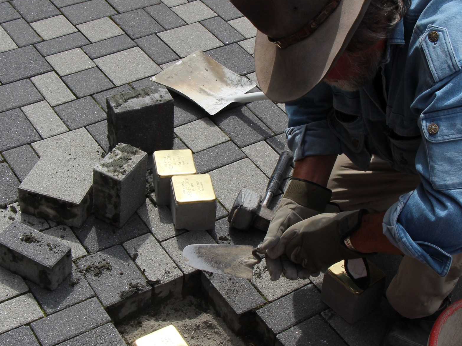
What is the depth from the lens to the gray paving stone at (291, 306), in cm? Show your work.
Edges: (263, 321), (320, 293)
Physical span parallel to the image plane ≈ 29.7 cm
Span in the image = √((320 − 263)² + (321 − 293)²) = 64 px
Focal length ≈ 640 px
Depth = focal length × physical span ÷ span in the image = 640 × 29.7 ÷ 64 = 297.0 cm
